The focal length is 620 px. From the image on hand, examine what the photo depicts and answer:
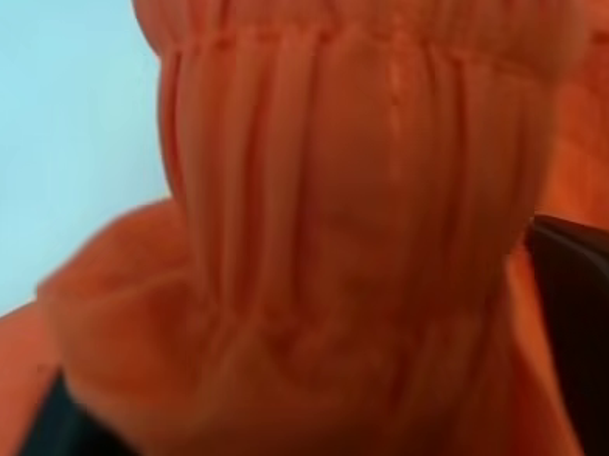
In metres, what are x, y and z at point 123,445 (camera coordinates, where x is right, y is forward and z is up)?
(-0.018, 0.065, -0.022)

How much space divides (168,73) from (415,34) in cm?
2.5

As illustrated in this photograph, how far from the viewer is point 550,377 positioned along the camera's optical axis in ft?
0.248

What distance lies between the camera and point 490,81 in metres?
0.062

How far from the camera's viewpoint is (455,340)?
6.9 centimetres

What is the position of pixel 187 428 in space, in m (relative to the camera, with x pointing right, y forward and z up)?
(-0.012, 0.065, -0.021)

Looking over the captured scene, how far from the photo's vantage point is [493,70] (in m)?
0.062

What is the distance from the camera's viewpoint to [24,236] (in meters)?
0.197

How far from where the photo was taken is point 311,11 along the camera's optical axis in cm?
6.0

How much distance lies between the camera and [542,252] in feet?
0.268

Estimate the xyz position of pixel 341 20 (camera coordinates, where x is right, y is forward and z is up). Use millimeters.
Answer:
(4, 60, 21)

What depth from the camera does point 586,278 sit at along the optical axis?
7.2cm

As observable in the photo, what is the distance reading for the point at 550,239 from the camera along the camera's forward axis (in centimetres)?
8.0
